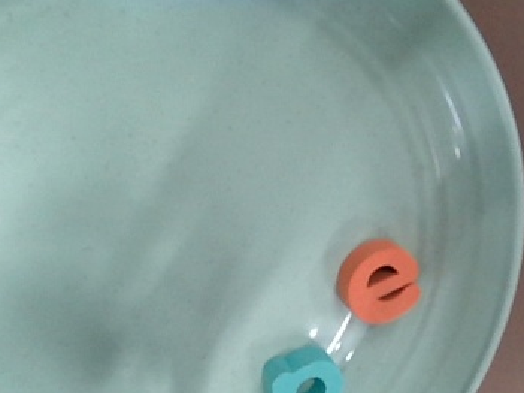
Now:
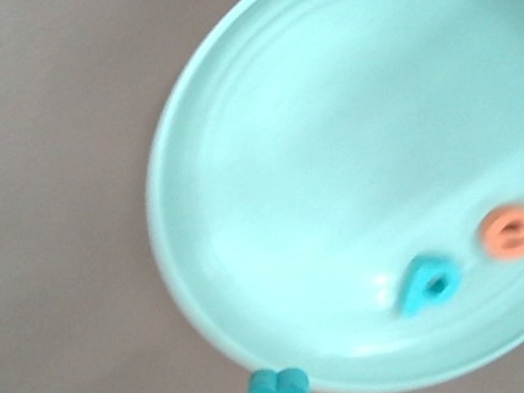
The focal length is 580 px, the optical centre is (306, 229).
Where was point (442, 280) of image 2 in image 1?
[318, 378]
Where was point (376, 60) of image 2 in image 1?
[55, 112]
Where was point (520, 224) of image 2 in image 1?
[391, 267]
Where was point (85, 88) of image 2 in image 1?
out of view
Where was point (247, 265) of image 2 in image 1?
out of view
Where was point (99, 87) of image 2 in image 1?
out of view
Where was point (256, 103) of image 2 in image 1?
out of view
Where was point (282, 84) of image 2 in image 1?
out of view
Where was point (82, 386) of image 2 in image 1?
out of view
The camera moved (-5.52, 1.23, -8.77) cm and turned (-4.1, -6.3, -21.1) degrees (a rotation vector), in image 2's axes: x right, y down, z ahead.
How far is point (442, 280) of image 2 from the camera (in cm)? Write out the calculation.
Same point in image 1: (318, 378)
Lens distortion: small
Without the rotation = (318, 378) rotated by (4.1, 6.3, 21.1) degrees = (334, 342)
Disparity in x = 334 - 442 = -108 px
Pixels from centre = 334 - 306 = 28 px
Depth = (focal length × move right - pixels from centre × move ahead) / disparity = (580 × (-5.52) - 28 × (-8.77)) / (-108) = (-3201.6 - (-245.56)) / (-108) = -2956.04 / (-108) = 27.4 cm
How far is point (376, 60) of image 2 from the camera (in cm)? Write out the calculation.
Same point in image 1: (55, 112)
Lens distortion: small
Without the rotation = (55, 112) rotated by (4.1, 6.3, 21.1) degrees = (186, 3)
Disparity in x = 186 - 376 = -190 px
Pixels from centre = 186 - 306 = -120 px
Depth = (focal length × move right - pixels from centre × move ahead) / disparity = (580 × (-5.52) - (-120) × (-8.77)) / (-190) = (-3201.6 - 1052.4) / (-190) = -4254 / (-190) = 22.4 cm
